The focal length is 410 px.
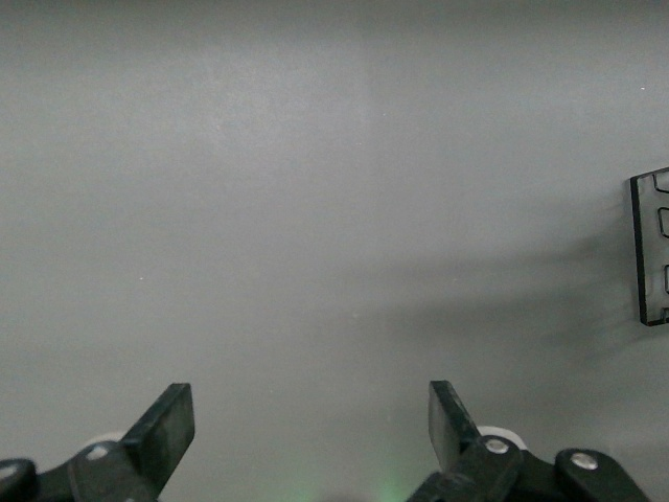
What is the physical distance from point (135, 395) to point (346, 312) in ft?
1.208

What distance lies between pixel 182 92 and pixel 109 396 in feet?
1.597

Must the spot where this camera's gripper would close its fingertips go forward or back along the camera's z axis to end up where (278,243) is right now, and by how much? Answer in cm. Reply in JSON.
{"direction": "forward", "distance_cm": 42.7}

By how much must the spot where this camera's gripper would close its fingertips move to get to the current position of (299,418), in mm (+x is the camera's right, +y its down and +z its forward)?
(-51, 201, 487)

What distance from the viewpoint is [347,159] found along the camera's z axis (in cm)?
56.6

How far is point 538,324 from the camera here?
2.011 ft

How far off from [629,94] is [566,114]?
0.087 metres

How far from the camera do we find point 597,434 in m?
0.648

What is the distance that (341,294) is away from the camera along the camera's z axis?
0.607m

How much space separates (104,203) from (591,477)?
2.112ft

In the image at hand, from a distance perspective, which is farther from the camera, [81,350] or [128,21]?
[81,350]

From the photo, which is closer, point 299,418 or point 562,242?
point 562,242

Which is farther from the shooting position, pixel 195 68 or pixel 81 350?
pixel 81 350

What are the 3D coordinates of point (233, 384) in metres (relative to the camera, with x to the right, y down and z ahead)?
(-0.165, 0.204, 0.640)

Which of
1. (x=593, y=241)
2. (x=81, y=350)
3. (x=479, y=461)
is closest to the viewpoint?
(x=479, y=461)

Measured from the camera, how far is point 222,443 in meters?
0.663

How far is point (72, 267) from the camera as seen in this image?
604 mm

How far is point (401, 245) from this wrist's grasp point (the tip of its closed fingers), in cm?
44.5

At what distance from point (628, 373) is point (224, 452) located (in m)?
0.659

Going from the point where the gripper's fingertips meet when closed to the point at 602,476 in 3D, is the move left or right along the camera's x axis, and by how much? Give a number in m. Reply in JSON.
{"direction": "right", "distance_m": 0.071}

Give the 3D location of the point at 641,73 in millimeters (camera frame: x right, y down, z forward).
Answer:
(406, -243, 538)

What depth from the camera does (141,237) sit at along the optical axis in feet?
1.945

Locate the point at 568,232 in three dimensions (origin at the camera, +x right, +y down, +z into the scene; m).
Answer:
(0.334, -0.033, 0.584)

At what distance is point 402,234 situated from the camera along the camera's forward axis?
0.587 metres

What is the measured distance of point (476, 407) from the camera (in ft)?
2.105

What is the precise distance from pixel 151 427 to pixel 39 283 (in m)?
0.632

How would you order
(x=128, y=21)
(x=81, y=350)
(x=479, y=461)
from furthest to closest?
1. (x=81, y=350)
2. (x=128, y=21)
3. (x=479, y=461)
